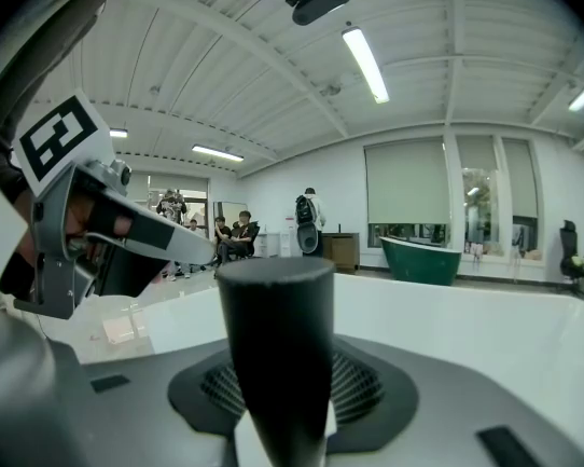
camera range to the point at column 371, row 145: 2.984 m
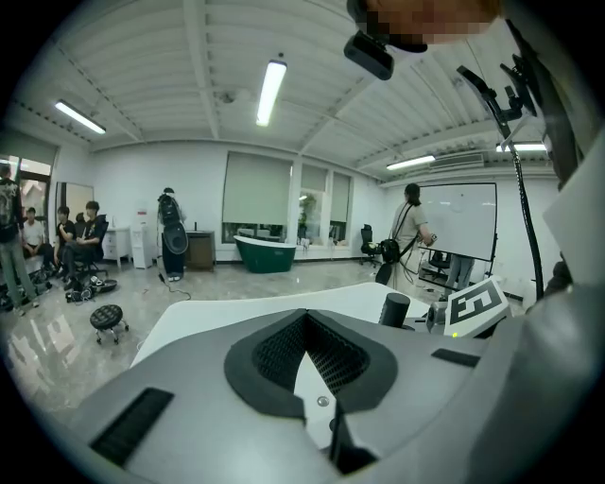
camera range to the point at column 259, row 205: 3.243 m
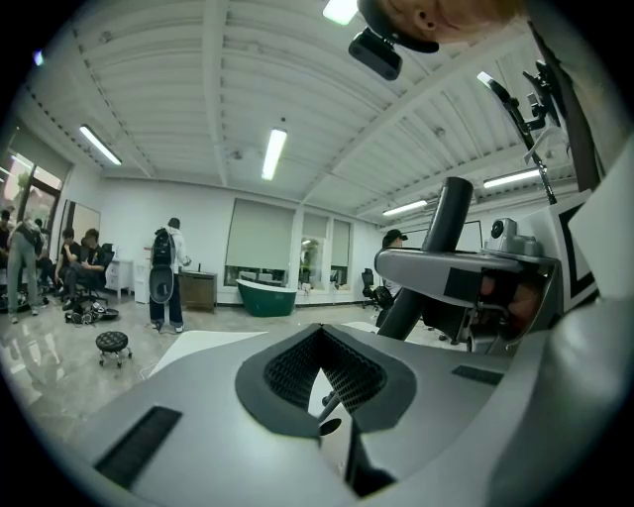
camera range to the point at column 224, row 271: 3.088 m
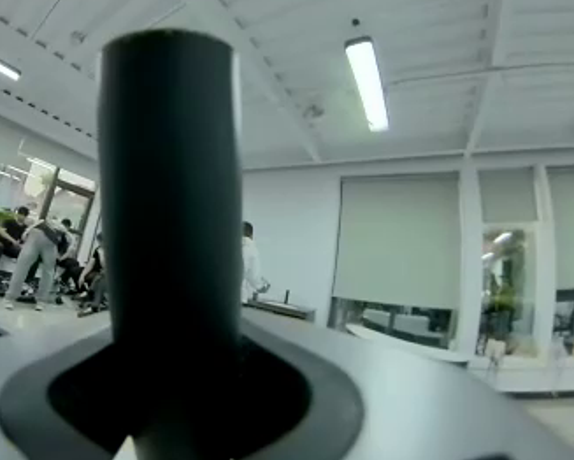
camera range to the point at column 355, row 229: 3.752 m
